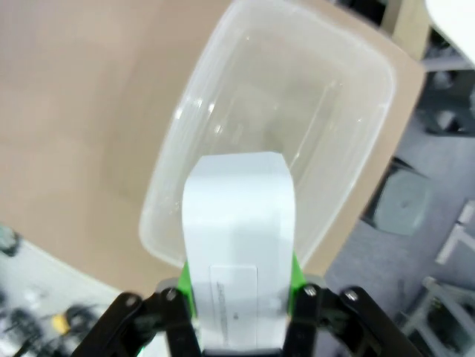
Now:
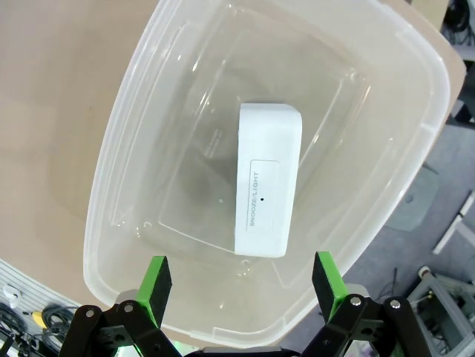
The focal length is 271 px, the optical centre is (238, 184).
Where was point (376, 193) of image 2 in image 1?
[353, 156]
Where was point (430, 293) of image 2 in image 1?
[436, 302]
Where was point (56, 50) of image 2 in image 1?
[117, 65]
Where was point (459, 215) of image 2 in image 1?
[457, 223]
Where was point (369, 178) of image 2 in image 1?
[348, 148]
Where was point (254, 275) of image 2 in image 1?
hidden
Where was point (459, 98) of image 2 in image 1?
[446, 108]
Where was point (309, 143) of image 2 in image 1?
[306, 133]
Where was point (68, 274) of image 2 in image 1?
[107, 255]
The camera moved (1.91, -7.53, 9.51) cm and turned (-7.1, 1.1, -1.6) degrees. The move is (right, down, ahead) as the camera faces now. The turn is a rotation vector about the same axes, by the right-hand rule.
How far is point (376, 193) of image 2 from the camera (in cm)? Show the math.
Match in image 1: (353, 156)
Lens distortion: too large to triangulate
Depth by eye ≈ 20.7 cm
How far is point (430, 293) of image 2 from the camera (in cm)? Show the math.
Match in image 1: (436, 302)
Lens distortion: too large to triangulate
Depth by eye ≈ 147.2 cm
